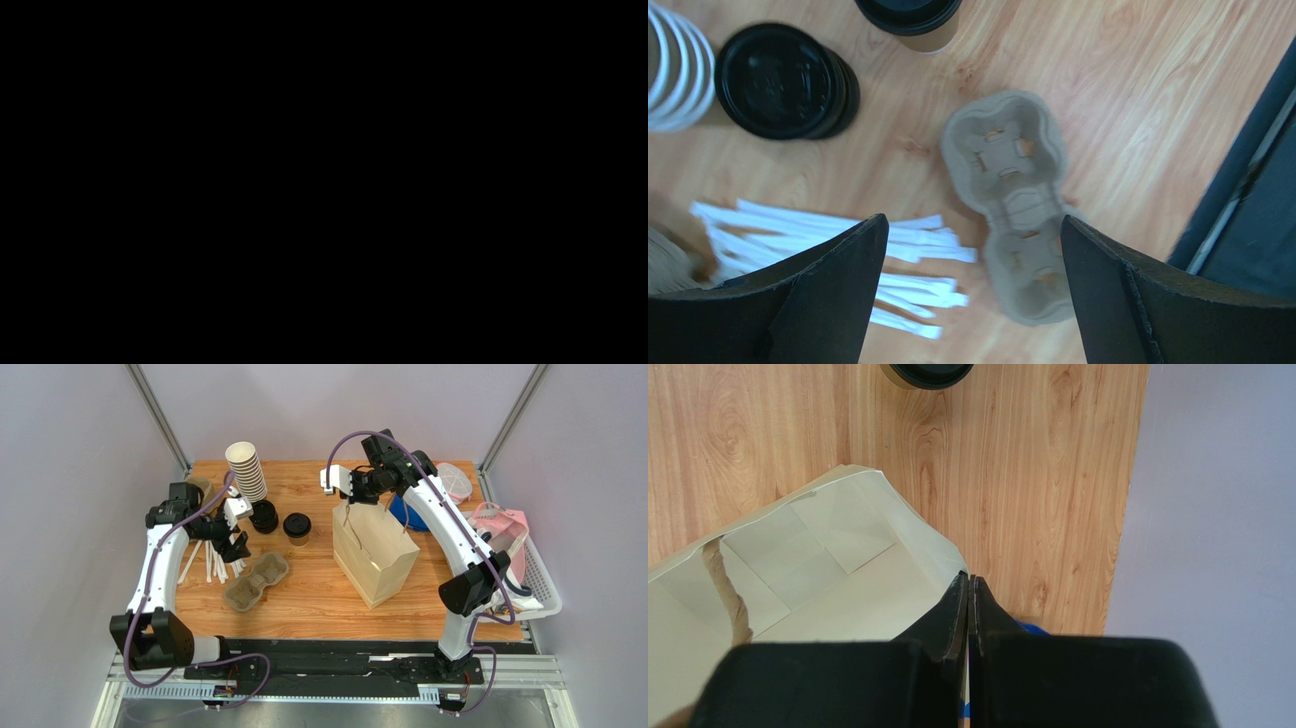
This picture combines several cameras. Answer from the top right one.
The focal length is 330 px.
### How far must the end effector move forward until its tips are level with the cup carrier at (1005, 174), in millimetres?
~143 mm.

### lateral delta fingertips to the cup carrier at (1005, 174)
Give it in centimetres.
2.9 cm to the right.

